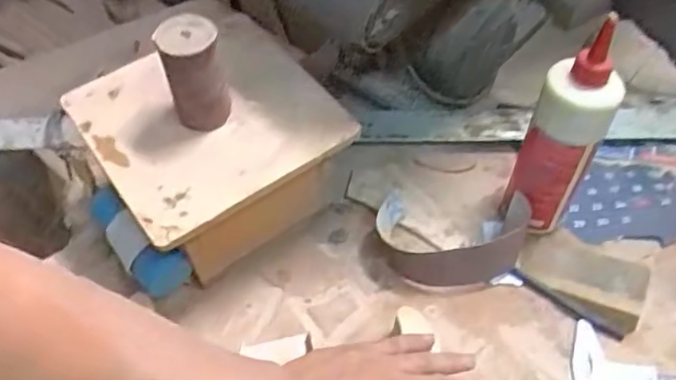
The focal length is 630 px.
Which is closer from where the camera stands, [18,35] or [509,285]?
[509,285]

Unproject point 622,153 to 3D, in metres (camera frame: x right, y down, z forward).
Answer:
(0.320, -0.041, 0.702)

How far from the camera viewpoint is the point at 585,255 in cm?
62.9

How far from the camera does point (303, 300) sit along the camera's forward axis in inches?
23.14

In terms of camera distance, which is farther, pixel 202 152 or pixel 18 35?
pixel 18 35

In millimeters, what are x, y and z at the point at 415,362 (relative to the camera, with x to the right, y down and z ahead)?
(62, 137, 496)

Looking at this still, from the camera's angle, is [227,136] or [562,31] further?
[562,31]

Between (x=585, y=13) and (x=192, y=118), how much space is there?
0.581 metres

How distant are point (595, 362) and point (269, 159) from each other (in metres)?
0.341

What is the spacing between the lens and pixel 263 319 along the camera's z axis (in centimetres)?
57.9

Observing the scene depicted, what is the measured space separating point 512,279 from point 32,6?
1.294 metres

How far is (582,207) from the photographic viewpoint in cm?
66.7

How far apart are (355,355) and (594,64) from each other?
0.299 metres

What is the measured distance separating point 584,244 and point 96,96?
0.494 m

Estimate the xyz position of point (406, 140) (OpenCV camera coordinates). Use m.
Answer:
(0.077, -0.055, 0.705)

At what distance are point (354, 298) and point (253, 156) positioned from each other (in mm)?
173

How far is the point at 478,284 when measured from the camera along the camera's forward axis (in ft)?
1.977

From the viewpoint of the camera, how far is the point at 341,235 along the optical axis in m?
0.638

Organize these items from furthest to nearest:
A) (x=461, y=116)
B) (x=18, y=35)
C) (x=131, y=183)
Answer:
(x=18, y=35) > (x=461, y=116) > (x=131, y=183)

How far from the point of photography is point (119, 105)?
1.826 feet

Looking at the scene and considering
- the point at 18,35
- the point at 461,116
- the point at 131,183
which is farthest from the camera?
the point at 18,35

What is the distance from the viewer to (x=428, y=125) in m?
0.708

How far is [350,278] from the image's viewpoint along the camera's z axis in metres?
0.610
